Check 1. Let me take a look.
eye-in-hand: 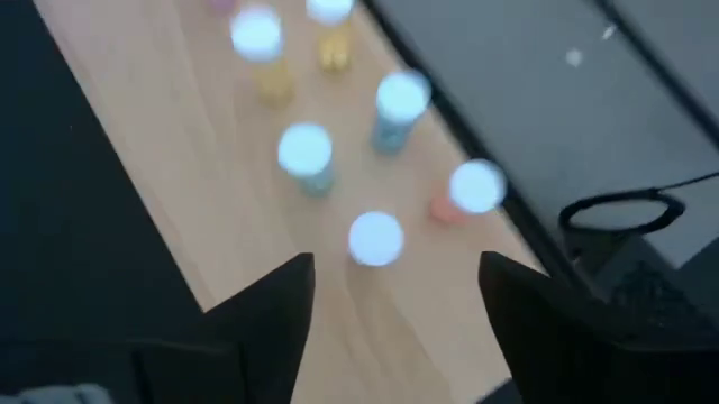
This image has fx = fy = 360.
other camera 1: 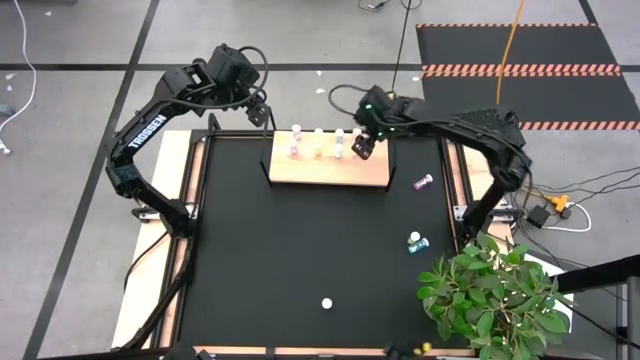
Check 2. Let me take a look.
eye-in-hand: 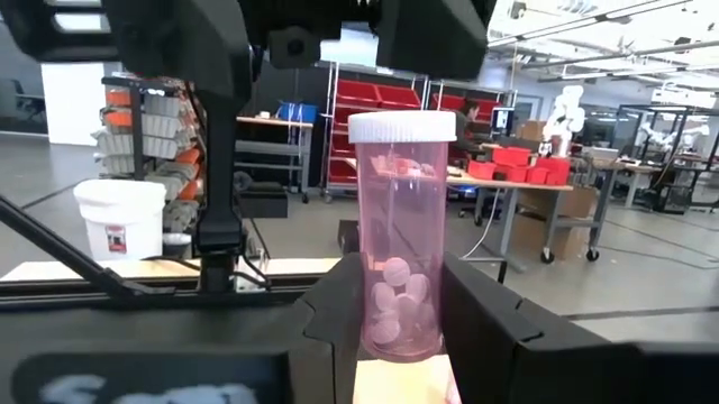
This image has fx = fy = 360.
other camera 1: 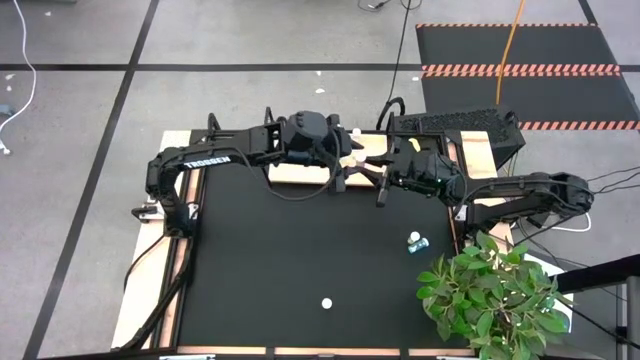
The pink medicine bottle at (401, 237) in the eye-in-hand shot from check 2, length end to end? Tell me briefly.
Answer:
Around 6.3 centimeters, longest side.
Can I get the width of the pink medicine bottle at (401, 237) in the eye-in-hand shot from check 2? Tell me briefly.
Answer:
The pink medicine bottle at (401, 237) in the eye-in-hand shot from check 2: about 2.2 centimeters.
